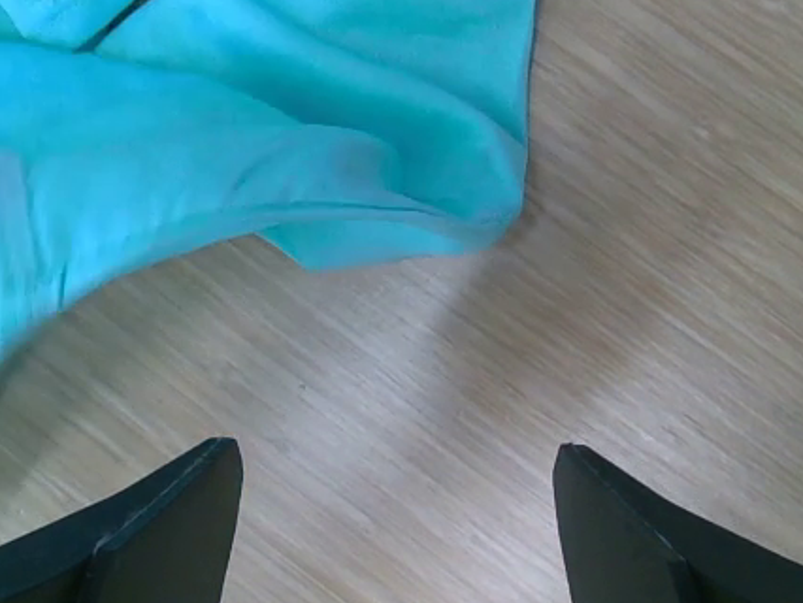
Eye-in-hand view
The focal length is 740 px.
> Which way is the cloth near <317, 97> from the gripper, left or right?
Left
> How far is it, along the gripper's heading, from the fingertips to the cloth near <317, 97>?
139 millimetres
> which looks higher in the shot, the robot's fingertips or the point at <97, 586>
The robot's fingertips
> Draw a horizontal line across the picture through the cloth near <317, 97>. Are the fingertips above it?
No
